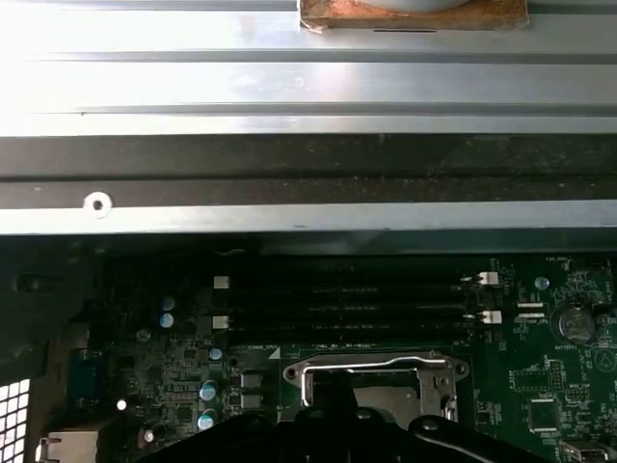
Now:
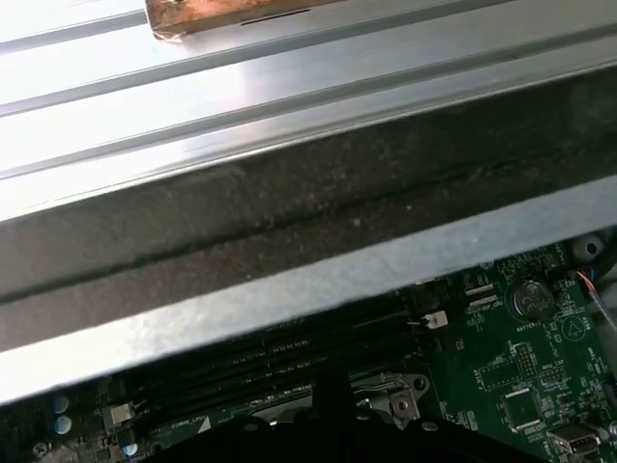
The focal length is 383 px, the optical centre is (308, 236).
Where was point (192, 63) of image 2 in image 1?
[325, 53]
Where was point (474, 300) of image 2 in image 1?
[523, 312]
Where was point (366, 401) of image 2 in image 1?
[414, 370]
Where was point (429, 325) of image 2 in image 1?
[485, 320]
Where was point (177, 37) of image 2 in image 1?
[319, 29]
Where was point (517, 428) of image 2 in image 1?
[534, 430]
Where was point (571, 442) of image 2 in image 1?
[582, 451]
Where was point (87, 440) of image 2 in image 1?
[179, 339]
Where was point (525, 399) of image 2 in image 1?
[548, 408]
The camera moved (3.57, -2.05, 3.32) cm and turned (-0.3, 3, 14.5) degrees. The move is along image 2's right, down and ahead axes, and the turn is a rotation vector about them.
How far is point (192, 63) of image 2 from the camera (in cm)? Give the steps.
Match in image 1: (325, 53)
Lens distortion: small
Corrected for the turn = (325, 53) rotated by (0.3, -3, -14.5) degrees = (258, 54)
Disparity in x = 258 − 192 = 66 px
Pixels from centre = 258 − 308 = -50 px
Depth = (focal length × move right − pixels from centre × move ahead) / disparity = (383 × 3.57 − (-50) × 3.32) / 66 = (1367.31 − (-166)) / 66 = 1533.31 / 66 = 23.2 cm
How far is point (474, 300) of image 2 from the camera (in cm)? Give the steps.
Match in image 1: (523, 312)
Lens distortion: small
Corrected for the turn = (523, 312) rotated by (0.3, -3, -14.5) degrees = (509, 256)
Disparity in y = 256 − 300 = -44 px
Pixels from centre = 256 − 236 = 20 px
Depth = (focal length × move down − pixels from centre × move ahead) / disparity = (383 × (-2.05) − 20 × 3.32) / (-44) = (-785.15 − 66.4) / (-44) = -851.55 / (-44) = 19.4 cm
